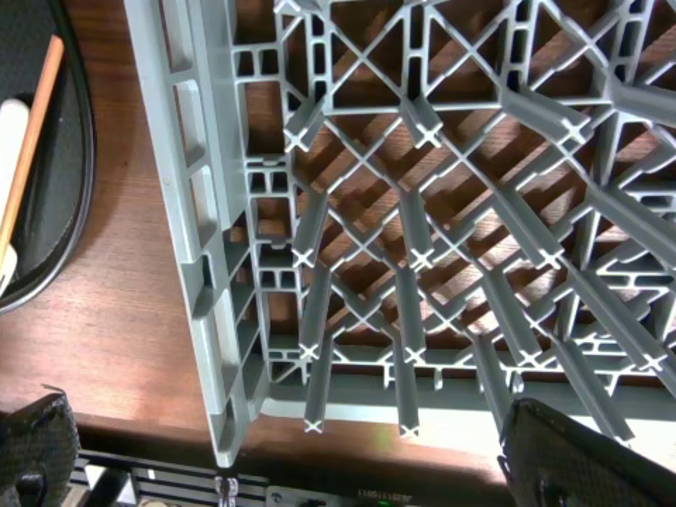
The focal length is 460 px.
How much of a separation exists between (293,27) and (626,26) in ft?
0.527

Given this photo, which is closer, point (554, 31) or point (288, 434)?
point (554, 31)

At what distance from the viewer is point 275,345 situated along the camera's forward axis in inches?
12.99

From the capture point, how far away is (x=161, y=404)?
0.393m

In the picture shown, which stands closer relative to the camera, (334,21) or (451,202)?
(334,21)

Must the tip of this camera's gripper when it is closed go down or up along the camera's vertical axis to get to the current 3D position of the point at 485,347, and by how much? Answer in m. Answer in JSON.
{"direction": "down", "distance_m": 0.027}

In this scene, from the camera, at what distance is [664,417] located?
1.071 feet

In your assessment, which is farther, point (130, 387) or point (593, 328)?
point (130, 387)

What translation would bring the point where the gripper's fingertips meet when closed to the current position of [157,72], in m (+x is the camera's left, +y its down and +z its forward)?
(0.060, -0.105, 0.076)

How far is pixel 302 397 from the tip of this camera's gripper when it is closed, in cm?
25.9

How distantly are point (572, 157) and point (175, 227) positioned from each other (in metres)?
0.204

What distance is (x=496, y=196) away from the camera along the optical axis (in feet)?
0.871

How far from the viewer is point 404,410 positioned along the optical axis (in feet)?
0.854

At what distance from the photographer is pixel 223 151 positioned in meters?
0.236

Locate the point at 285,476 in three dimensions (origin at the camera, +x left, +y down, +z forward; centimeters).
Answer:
(5.0, 20.7, 42.0)

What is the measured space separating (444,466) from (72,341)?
0.335 meters

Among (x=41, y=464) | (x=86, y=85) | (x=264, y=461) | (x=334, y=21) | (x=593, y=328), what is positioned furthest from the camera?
(x=264, y=461)

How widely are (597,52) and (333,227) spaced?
16.5cm

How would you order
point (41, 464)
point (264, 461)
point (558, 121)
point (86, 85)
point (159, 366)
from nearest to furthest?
point (41, 464) → point (558, 121) → point (86, 85) → point (159, 366) → point (264, 461)

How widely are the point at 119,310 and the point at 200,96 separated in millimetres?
215

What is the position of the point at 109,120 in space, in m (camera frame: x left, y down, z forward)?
(0.147, -0.086, 0.280)

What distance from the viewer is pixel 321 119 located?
0.768 ft

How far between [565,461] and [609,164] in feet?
0.728

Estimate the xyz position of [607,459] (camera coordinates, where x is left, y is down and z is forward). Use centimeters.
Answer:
(-4.0, 3.0, 7.1)

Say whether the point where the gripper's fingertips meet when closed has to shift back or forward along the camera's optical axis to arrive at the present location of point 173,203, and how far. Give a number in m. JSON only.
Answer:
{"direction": "forward", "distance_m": 0.099}

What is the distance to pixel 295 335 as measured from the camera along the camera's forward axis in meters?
0.338

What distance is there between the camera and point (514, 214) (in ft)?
0.789
